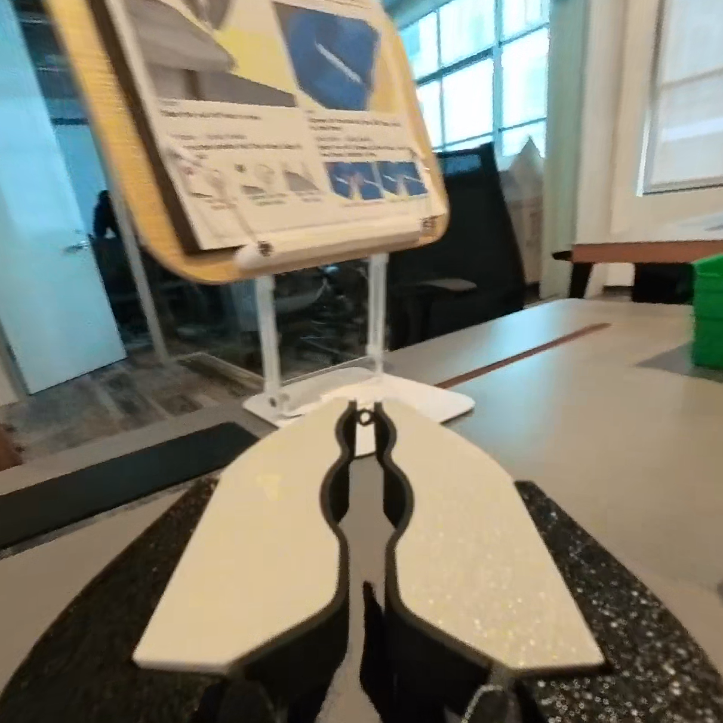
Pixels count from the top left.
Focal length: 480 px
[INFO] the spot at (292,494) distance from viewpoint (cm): 8.9
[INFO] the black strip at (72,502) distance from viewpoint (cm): 37.1
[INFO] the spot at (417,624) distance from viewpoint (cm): 6.4
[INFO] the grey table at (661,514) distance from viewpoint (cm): 27.4
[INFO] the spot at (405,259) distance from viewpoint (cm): 133.0
